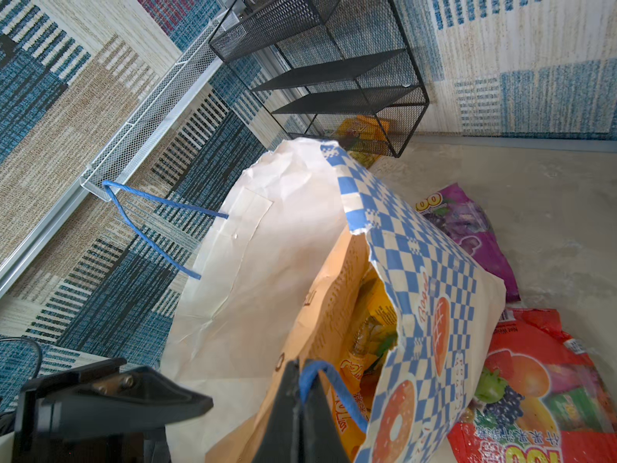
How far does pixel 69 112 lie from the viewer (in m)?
0.496

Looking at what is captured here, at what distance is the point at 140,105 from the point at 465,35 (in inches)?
24.49

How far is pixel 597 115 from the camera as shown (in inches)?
15.32

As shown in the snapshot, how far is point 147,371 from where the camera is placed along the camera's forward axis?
20.0 cm

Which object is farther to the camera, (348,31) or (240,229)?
(348,31)

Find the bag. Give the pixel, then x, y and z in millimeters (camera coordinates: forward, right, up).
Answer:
(273, 248), at (299, -41, -19)

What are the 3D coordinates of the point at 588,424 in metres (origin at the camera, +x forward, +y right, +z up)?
(0.239, 0.244, -0.158)

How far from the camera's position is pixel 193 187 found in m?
0.681

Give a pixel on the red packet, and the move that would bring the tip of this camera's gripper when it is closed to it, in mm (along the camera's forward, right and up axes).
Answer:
[533, 381], offset (170, 224, -88)

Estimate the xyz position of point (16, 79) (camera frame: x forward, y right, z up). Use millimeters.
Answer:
(441, -524, 254)

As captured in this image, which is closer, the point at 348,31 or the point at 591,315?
the point at 591,315

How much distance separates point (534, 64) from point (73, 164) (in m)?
0.832

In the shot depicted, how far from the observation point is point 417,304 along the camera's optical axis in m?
0.129

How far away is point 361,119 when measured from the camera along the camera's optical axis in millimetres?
650

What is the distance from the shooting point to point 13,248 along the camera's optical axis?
49.6 cm

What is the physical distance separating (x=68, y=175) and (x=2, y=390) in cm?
46.5

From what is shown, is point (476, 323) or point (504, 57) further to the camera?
point (504, 57)

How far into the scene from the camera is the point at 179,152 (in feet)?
2.101

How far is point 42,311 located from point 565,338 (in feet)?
2.938
